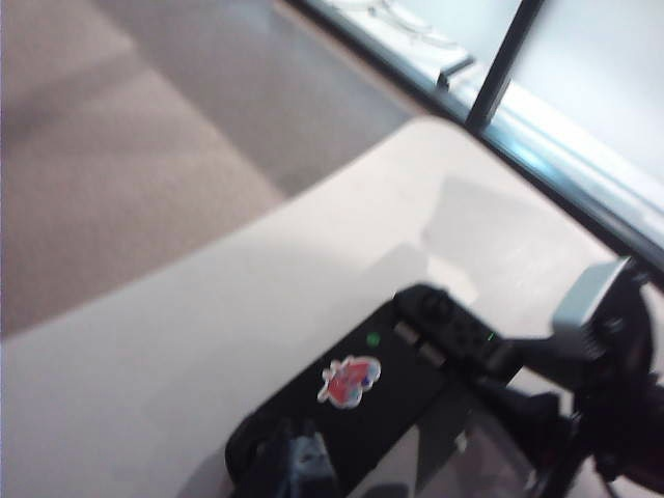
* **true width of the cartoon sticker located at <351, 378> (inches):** 1.5
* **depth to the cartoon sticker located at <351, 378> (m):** 0.344
